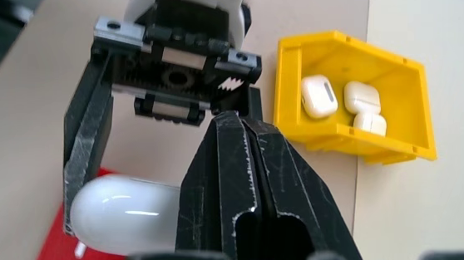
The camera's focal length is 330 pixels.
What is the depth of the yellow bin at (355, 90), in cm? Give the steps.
Actual span ≈ 13.0 cm
Endpoints: (355, 39), (355, 154)
Span in pixels = 154 − 39 = 115 px
Distance = focal length × actual span ÷ span in pixels = 330 × 13.0 ÷ 115 = 37.3 cm
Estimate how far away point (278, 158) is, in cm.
7.0
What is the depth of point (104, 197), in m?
0.091
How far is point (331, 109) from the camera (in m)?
0.378
